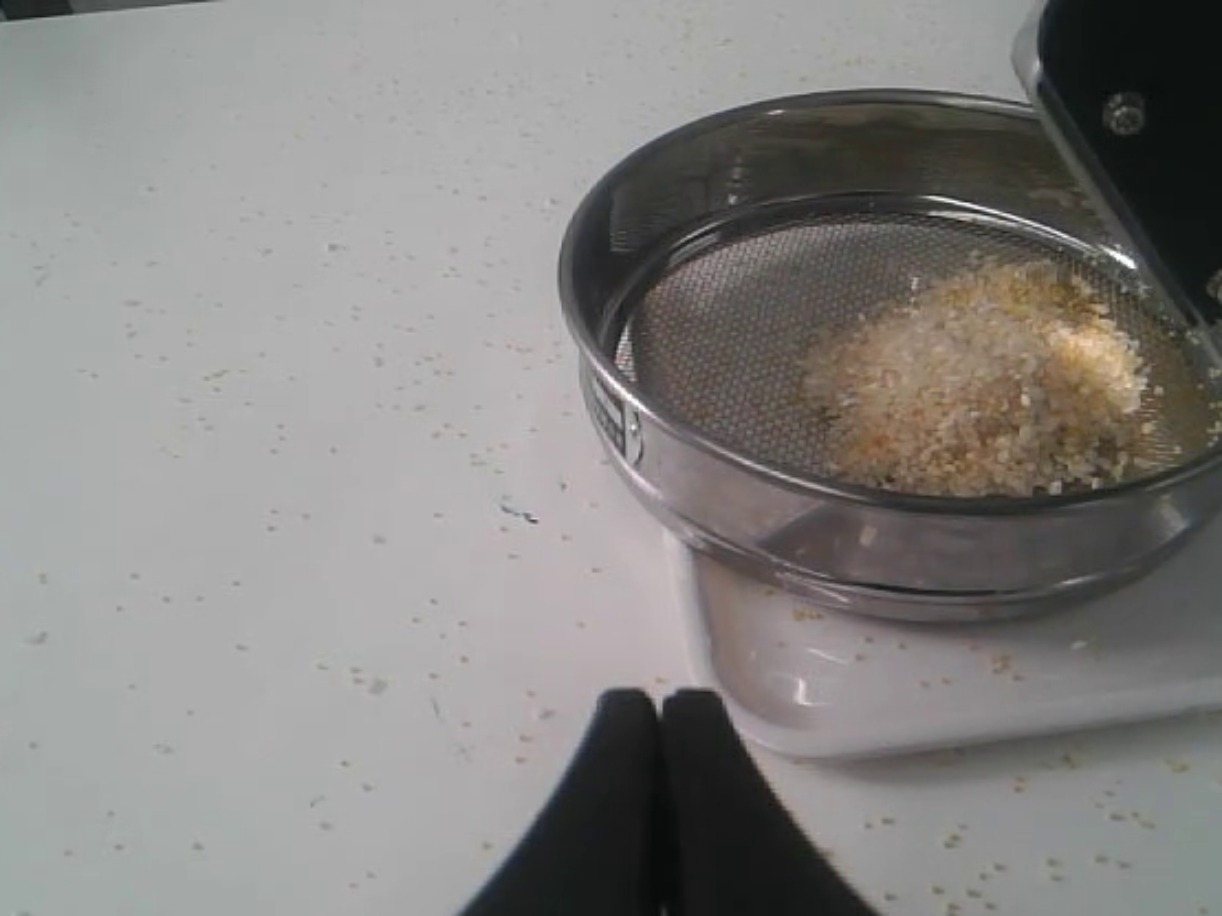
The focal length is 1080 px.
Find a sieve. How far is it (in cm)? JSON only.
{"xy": [780, 221], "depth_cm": 39.8}
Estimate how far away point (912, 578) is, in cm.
26.5
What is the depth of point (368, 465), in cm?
34.6
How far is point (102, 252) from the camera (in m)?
0.451
